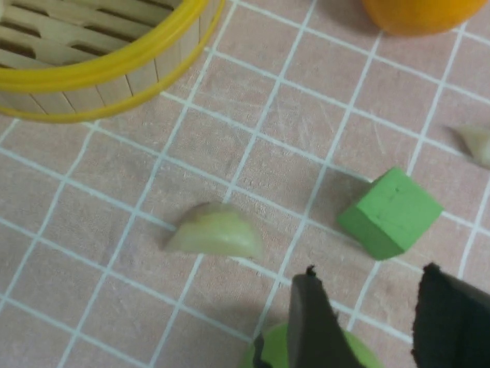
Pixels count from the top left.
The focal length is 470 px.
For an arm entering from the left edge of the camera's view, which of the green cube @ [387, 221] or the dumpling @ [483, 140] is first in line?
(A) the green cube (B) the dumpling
A
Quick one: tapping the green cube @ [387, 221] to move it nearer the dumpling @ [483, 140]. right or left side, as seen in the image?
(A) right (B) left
B
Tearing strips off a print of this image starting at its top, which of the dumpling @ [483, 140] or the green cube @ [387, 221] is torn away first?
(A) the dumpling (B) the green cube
A
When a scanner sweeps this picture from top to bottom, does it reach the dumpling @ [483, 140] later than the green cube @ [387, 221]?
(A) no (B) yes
A
